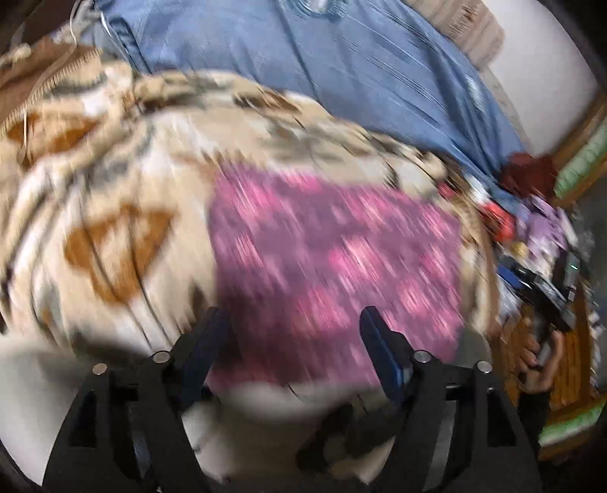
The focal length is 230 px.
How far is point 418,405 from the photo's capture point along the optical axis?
0.049 metres

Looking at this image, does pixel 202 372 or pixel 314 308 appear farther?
pixel 314 308

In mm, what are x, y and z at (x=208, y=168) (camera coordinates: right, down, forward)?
(-103, -100, 268)

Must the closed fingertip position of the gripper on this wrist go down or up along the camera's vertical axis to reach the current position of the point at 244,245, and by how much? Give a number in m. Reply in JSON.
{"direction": "up", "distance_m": 0.038}

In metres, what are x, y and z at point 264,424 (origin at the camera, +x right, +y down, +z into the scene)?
(-0.026, 0.167, 0.175)

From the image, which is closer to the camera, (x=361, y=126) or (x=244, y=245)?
(x=244, y=245)

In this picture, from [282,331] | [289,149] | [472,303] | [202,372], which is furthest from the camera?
[472,303]

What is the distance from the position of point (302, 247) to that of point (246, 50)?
1.486 feet

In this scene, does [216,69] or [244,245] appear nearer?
[244,245]

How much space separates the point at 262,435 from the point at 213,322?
161mm

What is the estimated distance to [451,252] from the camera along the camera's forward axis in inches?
13.48

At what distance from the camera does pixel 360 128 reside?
491 millimetres

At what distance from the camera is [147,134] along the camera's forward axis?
240 mm

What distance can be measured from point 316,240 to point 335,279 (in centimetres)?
4.6

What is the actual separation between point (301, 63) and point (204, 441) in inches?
25.43

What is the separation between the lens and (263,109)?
38.0 centimetres

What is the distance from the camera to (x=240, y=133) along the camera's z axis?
329mm

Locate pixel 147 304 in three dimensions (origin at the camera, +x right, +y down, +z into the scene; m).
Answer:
(-0.131, 0.051, 0.181)

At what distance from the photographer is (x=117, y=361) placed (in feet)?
0.540

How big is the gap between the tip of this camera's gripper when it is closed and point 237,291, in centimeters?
9.9

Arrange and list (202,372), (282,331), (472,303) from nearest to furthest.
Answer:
(202,372)
(282,331)
(472,303)

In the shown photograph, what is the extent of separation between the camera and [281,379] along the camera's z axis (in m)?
0.199

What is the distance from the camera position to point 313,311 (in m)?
0.227

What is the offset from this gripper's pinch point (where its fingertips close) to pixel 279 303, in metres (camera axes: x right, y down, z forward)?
(-0.011, 0.017, 0.089)

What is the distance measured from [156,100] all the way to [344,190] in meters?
0.339

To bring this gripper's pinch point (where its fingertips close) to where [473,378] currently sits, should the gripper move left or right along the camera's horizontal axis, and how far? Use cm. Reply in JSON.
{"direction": "right", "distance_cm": 6.6}

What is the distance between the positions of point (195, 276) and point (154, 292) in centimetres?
4.4
